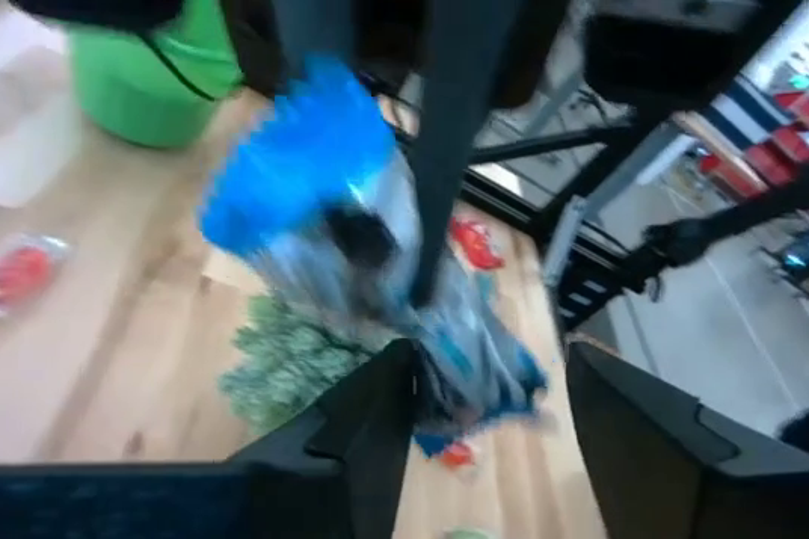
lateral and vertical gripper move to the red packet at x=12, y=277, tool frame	31.1 centimeters to the left; 5.9 centimeters down
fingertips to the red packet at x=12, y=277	38.3 centimeters
